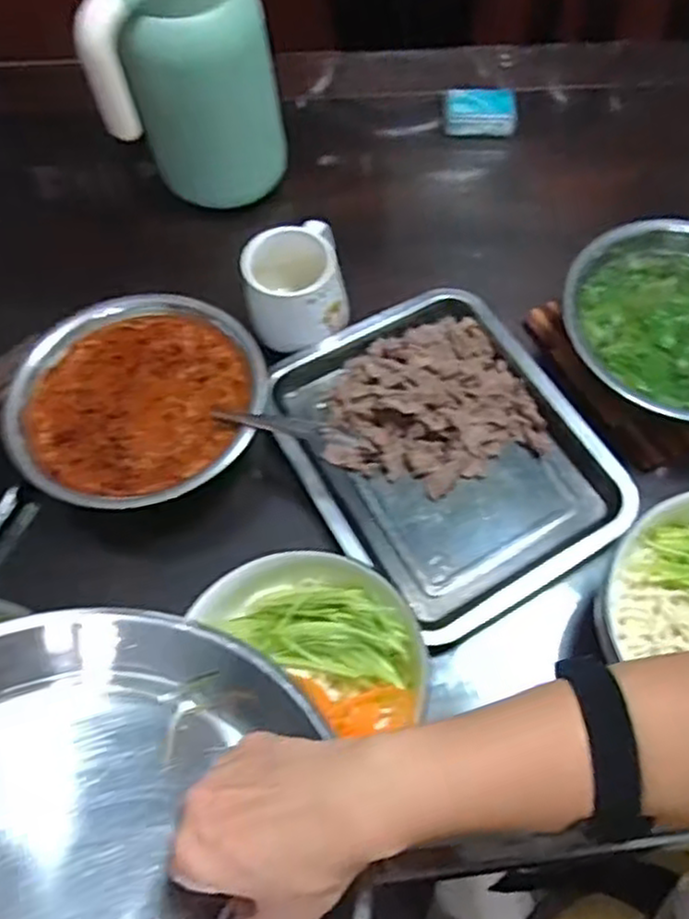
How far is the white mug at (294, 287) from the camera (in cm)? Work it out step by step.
Edges: (280, 226), (309, 347)
Actual size ≈ 11.5 cm
Size in pixels = √((309 − 280)² + (347 − 226)²) = 124 px
Focal length ≈ 720 px
Distance = focal length × actual size ÷ size in pixels = 720 × 11.5 ÷ 124 = 66.8 cm
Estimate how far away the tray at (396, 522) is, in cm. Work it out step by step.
Edges: (354, 323), (534, 596)
Actual size ≈ 29.2 cm
Size in pixels = √((534 − 354)² + (596 − 323)²) = 327 px
Distance = focal length × actual size ÷ size in pixels = 720 × 29.2 ÷ 327 = 64.3 cm
